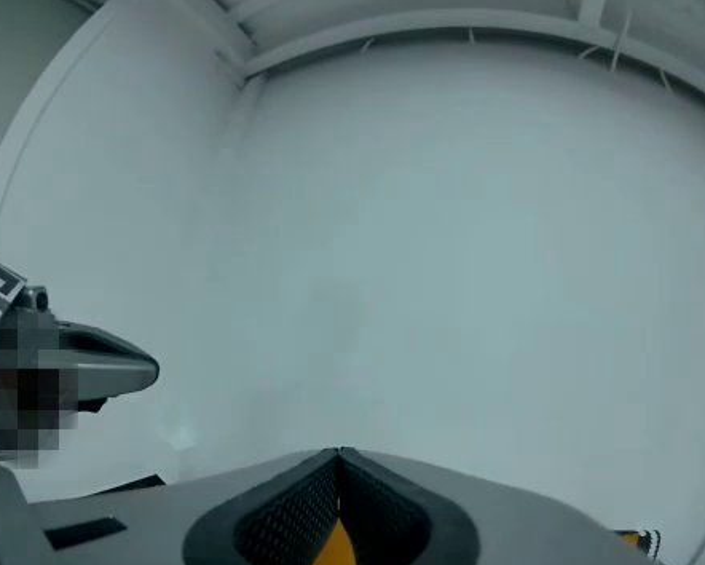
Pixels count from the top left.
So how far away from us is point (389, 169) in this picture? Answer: 892 millimetres from the camera.
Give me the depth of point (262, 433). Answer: 810 millimetres from the camera.
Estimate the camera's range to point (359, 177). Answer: I'd say 929 millimetres.
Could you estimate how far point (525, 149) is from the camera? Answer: 732 millimetres from the camera.
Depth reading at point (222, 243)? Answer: Estimated at 1133 millimetres.
